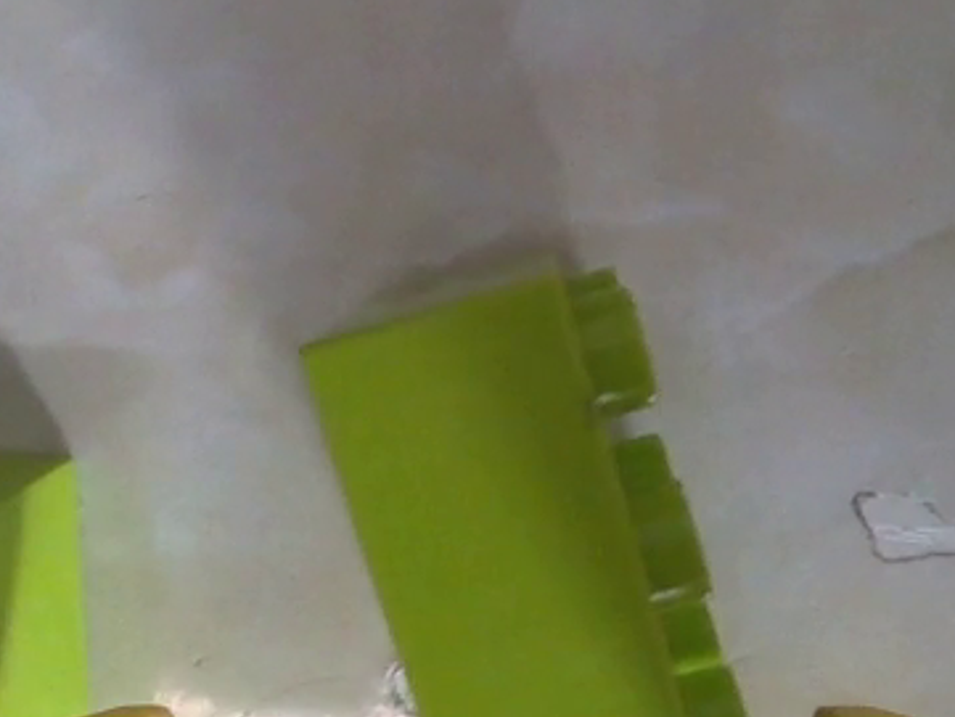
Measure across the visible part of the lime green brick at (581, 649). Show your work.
Real span ≈ 2.3 cm
Opposite edges: (415, 701), (704, 612)
Apparent span = √((704 − 415)² + (701 − 612)²) = 302 px
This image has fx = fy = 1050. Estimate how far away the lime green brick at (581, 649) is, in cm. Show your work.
Depth = focal length × real span ÷ apparent span = 1050 × 2.3 ÷ 302 = 8.0 cm
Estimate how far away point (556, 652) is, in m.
0.079
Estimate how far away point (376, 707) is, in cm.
11.1
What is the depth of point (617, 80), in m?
0.098
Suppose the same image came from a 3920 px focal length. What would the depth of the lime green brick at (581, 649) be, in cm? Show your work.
Depth = focal length × real span ÷ apparent span = 3920 × 2.3 ÷ 302 = 29.9 cm
